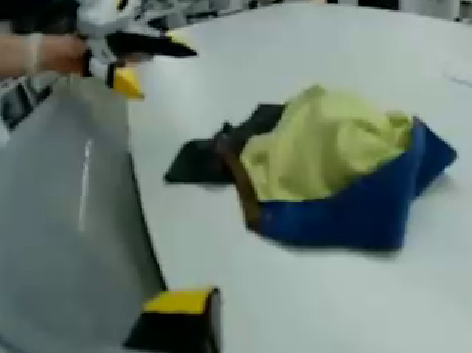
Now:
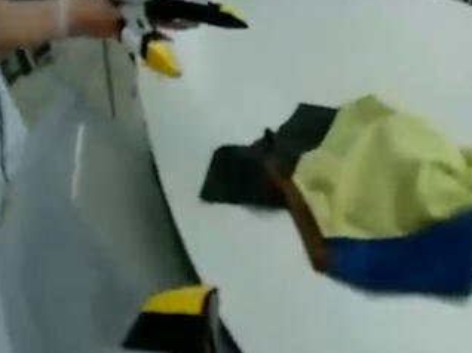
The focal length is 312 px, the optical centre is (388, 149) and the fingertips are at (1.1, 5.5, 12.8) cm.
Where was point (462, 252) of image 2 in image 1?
[386, 206]
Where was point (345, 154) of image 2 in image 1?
[283, 130]
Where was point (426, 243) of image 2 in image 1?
[351, 199]
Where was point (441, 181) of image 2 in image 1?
[362, 139]
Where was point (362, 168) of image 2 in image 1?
[296, 138]
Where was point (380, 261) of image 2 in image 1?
[308, 219]
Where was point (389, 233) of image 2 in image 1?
[319, 194]
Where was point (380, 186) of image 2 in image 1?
[309, 150]
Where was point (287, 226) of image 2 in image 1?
[232, 197]
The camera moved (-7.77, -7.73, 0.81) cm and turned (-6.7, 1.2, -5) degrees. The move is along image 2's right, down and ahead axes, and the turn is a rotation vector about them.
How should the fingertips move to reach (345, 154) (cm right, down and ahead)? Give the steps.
Same point in image 1: (283, 130)
Lens distortion: small
Without the rotation = (283, 130) rotated by (6.7, -1.2, 5) degrees = (278, 83)
Shift in y = 83 - 154 = -71 px
Pixels from centre = 83 - 149 = -66 px
Depth = (focal length · move down - pixels from centre · move ahead) / shift = (312 · (-7.73) - (-66) · 0.81) / (-71) = (-2411.76 - (-53.46)) / (-71) = -2358.3 / (-71) = 33.2 cm
Right of the camera = (x - centre x) · depth / focal length = (345 - 388) · 33.2 / 312 = -4.6 cm
Down from the camera = (y - centre y) · depth / focal length = (154 - 149) · 33.2 / 312 = 0.5 cm
Offset = (right, down, depth) - fingertips = (-4.6, 0.5, 33.2) - (1.1, 5.5, 12.8) = (-5.7, -5.0, 20.4) cm
Between the fingers? no
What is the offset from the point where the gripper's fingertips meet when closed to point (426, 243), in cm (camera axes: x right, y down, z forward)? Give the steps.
Same point in image 1: (351, 199)
Lens distortion: small
Without the rotation = (351, 199) rotated by (6.7, -1.2, 5) degrees = (342, 159)
Shift in x = 342 - 426 = -84 px
Pixels from centre = 342 - 388 = -46 px
Depth = (focal length · move right - pixels from centre · move ahead) / shift = (312 · (-7.77) - (-46) · 0.81) / (-84) = (-2424.24 - (-37.26)) / (-84) = -2386.98 / (-84) = 28.4 cm
Right of the camera ≈ 3.6 cm
Down from the camera ≈ 8.9 cm
Offset = (right, down, depth) - fingertips = (3.6, 8.9, 28.4) - (1.1, 5.5, 12.8) = (2.5, 3.4, 15.6) cm
Between the fingers? no
